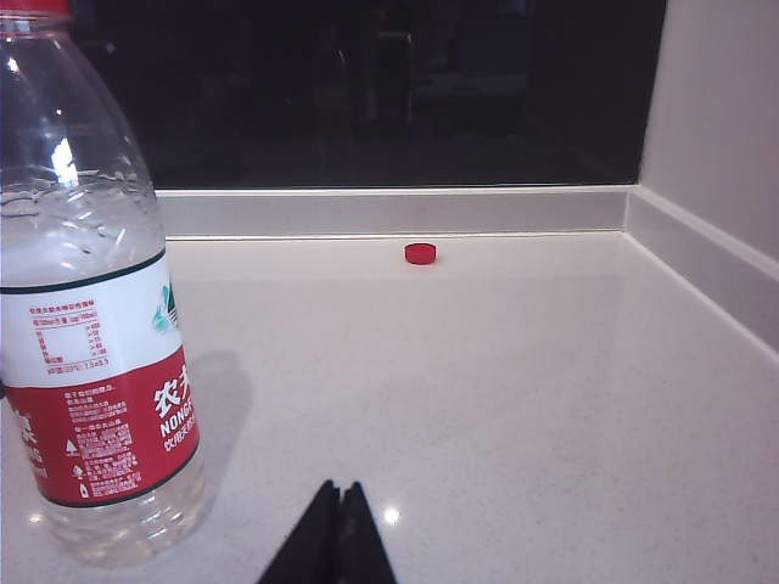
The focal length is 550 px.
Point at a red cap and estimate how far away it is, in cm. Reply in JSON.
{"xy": [421, 254], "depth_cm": 57.5}
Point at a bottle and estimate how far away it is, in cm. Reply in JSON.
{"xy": [90, 303], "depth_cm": 18.8}
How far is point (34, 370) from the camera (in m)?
0.190
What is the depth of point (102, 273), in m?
0.188
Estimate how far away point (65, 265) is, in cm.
18.1
